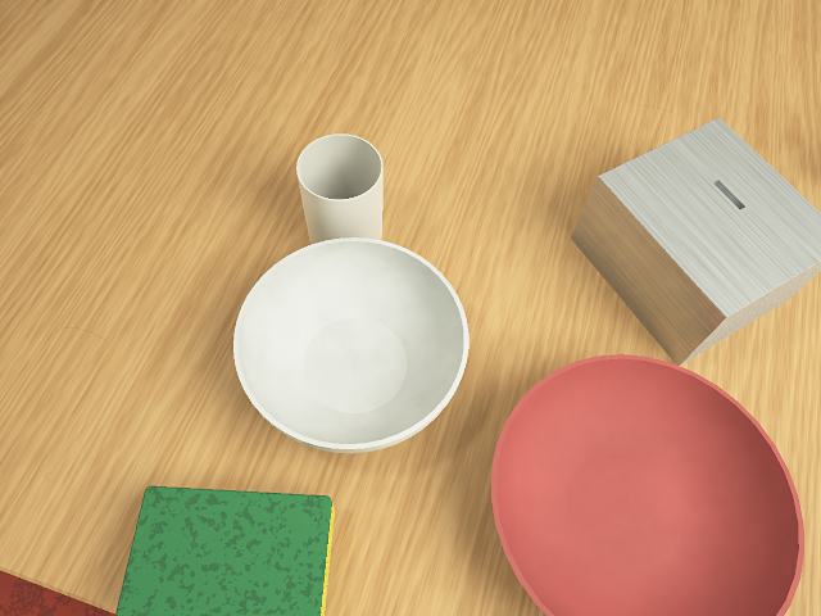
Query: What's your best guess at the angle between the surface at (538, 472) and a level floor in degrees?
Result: approx. 30°
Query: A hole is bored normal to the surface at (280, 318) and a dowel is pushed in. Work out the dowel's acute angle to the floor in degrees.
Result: approx. 46°
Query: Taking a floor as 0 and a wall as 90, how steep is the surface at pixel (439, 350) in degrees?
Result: approx. 43°
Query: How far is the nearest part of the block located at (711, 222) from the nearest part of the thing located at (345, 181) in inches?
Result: approx. 6 inches
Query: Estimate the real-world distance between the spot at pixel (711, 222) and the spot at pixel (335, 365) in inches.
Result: approx. 10 inches
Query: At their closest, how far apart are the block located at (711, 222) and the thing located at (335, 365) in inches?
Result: approx. 5 inches
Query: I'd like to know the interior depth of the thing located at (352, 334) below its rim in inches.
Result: approx. 2 inches
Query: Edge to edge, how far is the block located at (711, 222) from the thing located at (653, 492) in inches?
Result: approx. 1 inch
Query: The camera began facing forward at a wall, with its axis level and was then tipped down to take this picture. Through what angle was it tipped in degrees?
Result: approx. 61°
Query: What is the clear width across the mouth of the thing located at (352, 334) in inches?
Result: approx. 5 inches
